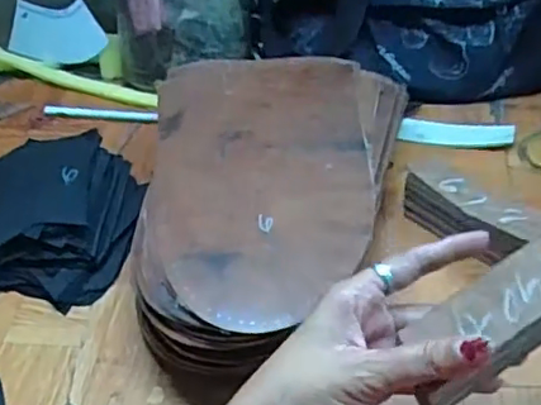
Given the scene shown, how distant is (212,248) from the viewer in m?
0.46

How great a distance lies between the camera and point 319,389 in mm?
337

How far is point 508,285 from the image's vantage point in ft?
1.16

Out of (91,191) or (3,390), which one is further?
(91,191)

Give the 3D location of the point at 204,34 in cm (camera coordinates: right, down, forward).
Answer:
(-6.5, -16.6, 69.7)

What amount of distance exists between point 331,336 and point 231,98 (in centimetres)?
29.0

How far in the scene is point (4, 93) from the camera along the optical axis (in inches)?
29.58

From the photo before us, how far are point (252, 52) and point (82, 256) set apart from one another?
12.40 inches

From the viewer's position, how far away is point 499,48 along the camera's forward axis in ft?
2.25

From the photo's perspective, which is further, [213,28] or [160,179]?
[213,28]

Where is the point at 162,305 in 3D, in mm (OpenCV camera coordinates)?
(-66, 63, 431)

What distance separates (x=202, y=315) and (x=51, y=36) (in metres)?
0.51

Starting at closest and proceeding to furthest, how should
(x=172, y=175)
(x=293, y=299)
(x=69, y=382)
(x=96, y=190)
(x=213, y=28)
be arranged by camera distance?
(x=293, y=299), (x=69, y=382), (x=172, y=175), (x=96, y=190), (x=213, y=28)

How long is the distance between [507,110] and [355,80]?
18.8 centimetres

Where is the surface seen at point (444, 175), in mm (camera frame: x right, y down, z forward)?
(138, -22, 563)

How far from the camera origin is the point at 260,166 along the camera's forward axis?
0.53 meters

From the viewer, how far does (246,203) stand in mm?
490

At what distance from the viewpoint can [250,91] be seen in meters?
0.60

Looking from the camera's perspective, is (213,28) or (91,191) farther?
(213,28)

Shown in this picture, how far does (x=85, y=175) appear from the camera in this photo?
1.897 ft

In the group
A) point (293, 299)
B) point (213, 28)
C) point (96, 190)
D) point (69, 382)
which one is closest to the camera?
point (293, 299)

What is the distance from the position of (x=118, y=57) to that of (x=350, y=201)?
0.37 metres

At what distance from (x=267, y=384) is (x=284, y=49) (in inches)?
18.42
